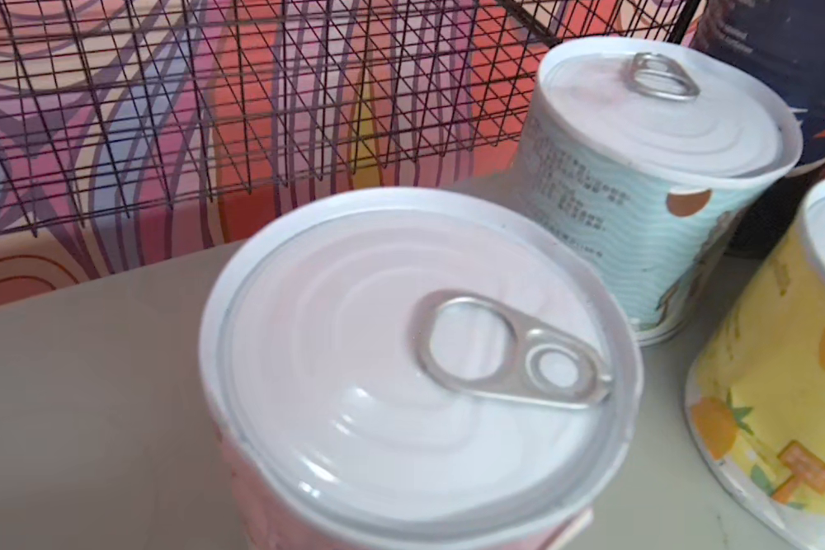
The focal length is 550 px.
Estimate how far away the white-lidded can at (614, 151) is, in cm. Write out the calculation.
Real span ≈ 6.3 cm
Endpoints: (535, 95), (727, 231)
Apparent span = √((727 − 535)² + (231 − 95)²) = 235 px
Depth = focal length × real span / apparent span = 550 × 6.3 / 235 = 14.7 cm
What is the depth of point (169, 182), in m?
0.38
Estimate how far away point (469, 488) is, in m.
0.08
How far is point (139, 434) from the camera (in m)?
0.15
